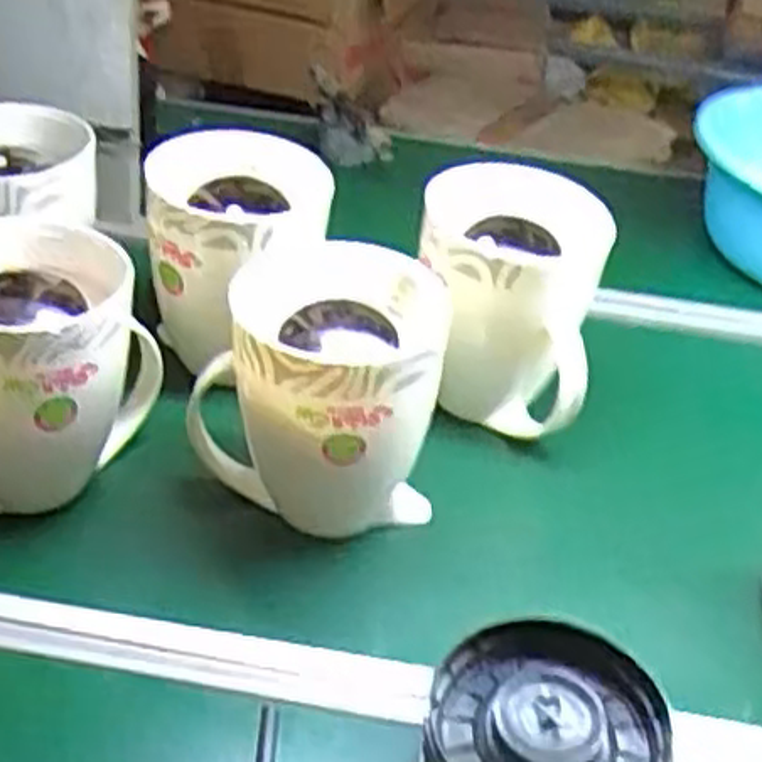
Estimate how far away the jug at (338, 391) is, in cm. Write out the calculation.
Opposite edges: (325, 239), (325, 538)
Actual size ≈ 18.8 cm
Size in the image = 538 − 239 = 299 px
Focal length ≈ 1100 px
Distance = focal length × actual size / size in the image = 1100 × 18.8 / 299 = 69.2 cm
